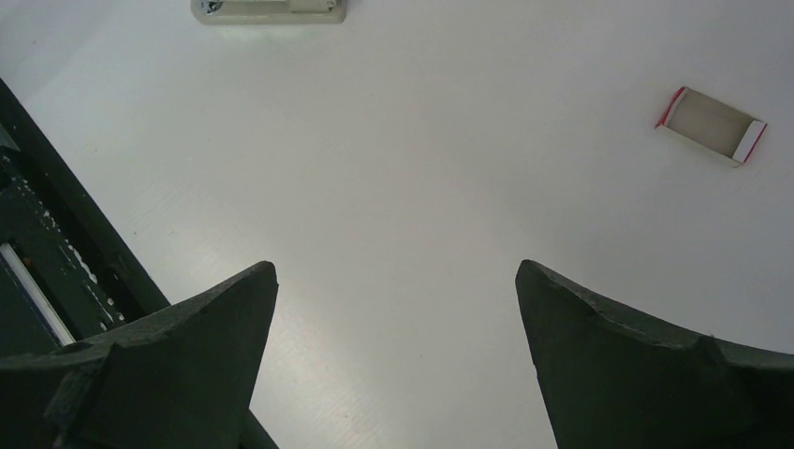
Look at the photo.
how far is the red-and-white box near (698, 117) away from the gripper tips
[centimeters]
31.1 centimeters
